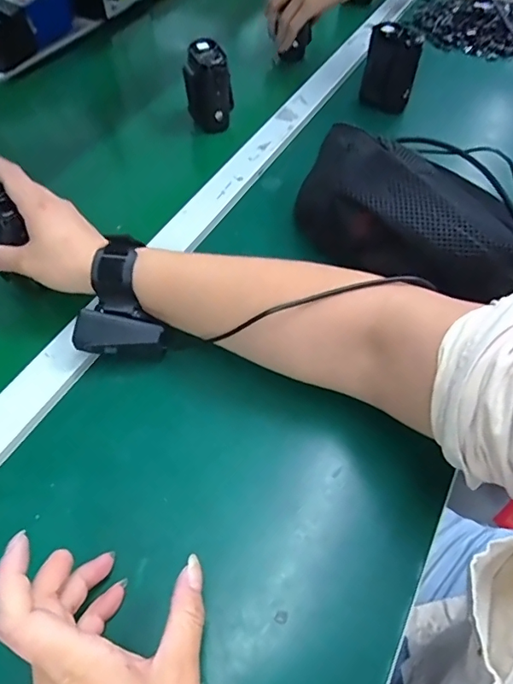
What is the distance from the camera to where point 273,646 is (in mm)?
279

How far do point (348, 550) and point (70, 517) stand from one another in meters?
0.192

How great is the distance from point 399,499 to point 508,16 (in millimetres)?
858

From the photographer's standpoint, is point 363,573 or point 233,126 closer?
point 363,573

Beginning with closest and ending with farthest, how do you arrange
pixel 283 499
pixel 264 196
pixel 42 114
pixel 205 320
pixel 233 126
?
1. pixel 283 499
2. pixel 205 320
3. pixel 264 196
4. pixel 233 126
5. pixel 42 114

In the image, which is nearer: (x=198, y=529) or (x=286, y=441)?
(x=198, y=529)

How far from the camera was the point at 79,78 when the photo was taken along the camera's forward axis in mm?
848

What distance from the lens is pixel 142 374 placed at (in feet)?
1.271

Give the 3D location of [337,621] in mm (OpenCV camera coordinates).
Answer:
(50, 173, 290)

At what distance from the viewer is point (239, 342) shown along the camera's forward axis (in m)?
0.384

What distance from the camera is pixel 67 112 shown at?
0.852 meters

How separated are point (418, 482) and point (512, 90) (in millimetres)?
682

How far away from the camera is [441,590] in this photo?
18.63 inches

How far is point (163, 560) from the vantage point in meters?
0.307

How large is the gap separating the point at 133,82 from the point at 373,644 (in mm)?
986

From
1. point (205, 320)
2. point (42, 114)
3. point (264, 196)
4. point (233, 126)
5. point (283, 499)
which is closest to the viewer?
point (283, 499)

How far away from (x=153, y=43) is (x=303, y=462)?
911 millimetres

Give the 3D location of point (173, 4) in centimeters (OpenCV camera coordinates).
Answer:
(-17.0, -68.2, 102.5)

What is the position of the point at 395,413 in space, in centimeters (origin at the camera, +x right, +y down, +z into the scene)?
(9.7, 5.1, 34.0)

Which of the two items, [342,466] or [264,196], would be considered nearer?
[342,466]

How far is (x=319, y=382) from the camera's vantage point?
36.6 centimetres

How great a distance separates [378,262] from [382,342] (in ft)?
0.569

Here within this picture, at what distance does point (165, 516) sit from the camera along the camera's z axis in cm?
32.4
